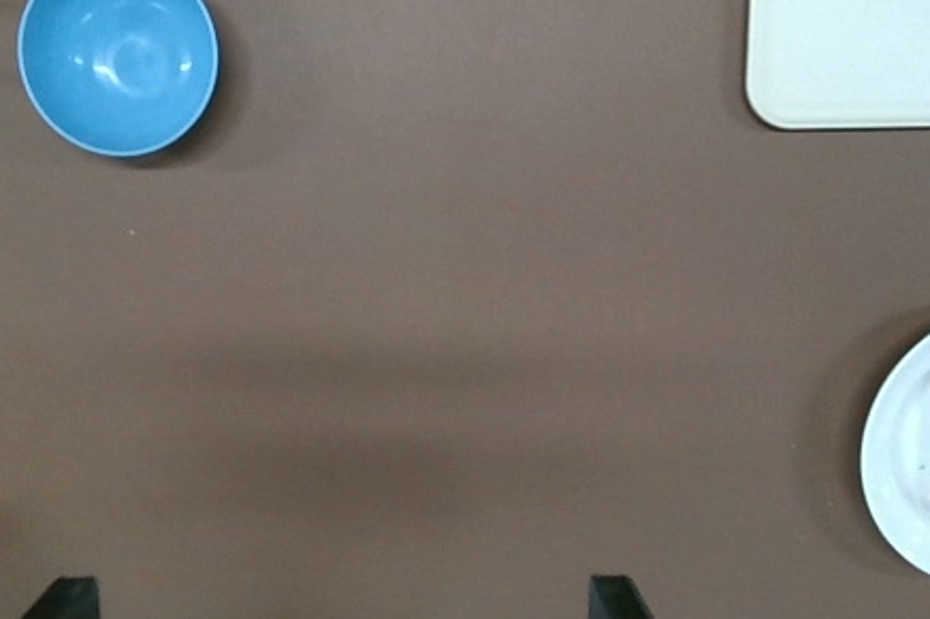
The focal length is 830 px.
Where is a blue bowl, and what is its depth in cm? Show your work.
Location: (116, 30)
Edge pixels: (20, 53), (216, 53)
Span in the image = 216 − 20 = 196 px
Real span ≈ 13.0 cm
Depth = focal length × real span ÷ span in the image = 830 × 13.0 ÷ 196 = 55.1 cm
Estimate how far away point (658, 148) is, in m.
0.607
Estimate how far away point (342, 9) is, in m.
0.596
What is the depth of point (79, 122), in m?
0.574
